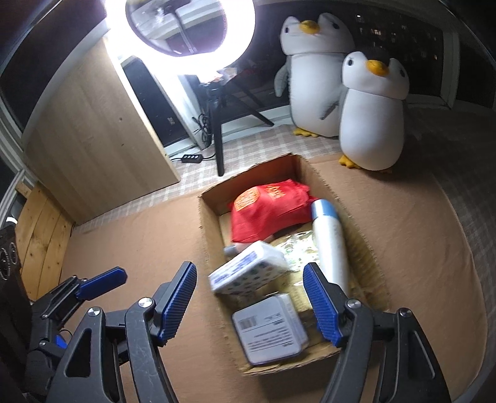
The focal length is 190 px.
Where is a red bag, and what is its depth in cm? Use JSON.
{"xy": [262, 210], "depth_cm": 23.9}
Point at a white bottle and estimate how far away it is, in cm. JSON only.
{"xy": [328, 230], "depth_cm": 18.1}
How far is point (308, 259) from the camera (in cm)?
20.9
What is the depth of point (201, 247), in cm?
31.7
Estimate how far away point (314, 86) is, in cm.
27.9
